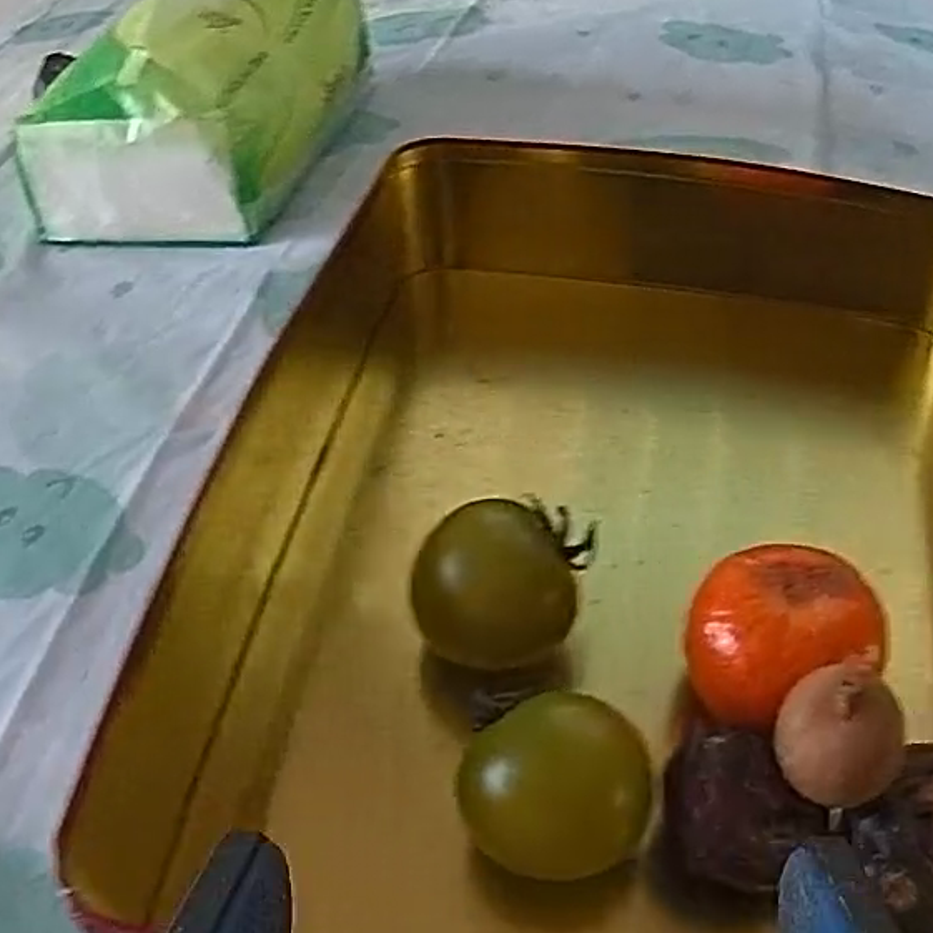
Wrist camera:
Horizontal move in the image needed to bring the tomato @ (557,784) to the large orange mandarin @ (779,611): right.
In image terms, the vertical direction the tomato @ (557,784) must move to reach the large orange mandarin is up.
